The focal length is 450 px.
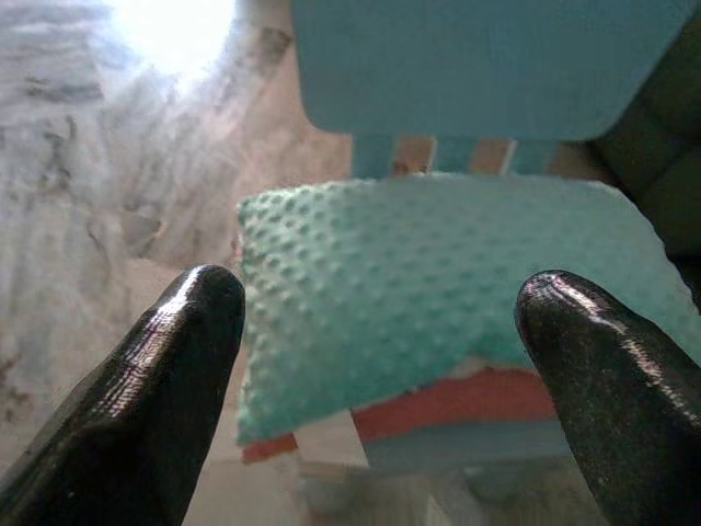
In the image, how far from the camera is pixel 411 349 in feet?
1.12

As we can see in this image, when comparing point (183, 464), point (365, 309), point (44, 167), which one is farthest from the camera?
point (44, 167)

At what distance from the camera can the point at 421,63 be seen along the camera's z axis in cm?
41.5

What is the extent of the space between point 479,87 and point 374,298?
0.810 feet

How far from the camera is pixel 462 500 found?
2.370 feet

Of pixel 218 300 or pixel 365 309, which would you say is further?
pixel 365 309

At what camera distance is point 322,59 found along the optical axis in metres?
0.40

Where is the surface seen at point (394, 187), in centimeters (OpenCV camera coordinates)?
(3.9, -7.2, 43.1)

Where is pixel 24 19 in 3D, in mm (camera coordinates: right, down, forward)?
(-932, -687, 1259)

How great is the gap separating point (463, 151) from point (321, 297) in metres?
0.25

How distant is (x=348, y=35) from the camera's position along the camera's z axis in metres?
0.39

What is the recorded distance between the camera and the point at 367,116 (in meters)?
0.45

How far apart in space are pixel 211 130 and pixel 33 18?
691mm

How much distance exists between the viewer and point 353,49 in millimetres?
397

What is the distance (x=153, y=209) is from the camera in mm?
955

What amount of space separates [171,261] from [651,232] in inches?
31.60

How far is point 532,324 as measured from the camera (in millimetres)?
96

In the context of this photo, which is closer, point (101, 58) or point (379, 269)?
point (379, 269)

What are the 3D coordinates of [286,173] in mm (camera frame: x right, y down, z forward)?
(-161, -209, 1049)

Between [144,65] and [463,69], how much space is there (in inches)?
43.23

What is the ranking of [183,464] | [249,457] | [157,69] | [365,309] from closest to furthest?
[183,464]
[365,309]
[249,457]
[157,69]

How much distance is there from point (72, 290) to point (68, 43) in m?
0.81

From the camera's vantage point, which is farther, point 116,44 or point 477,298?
point 116,44
